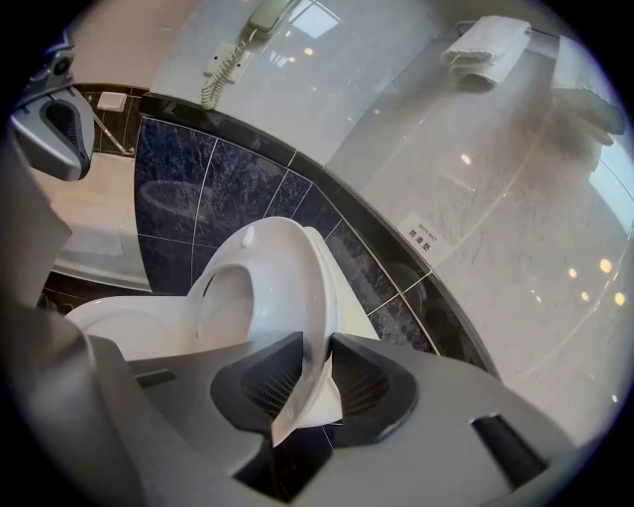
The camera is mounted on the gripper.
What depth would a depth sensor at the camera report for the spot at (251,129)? 31.1 centimeters
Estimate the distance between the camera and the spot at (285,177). 46.2 centimeters
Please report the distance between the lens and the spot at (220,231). 51.2 centimeters
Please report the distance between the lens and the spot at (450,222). 19.4 centimeters
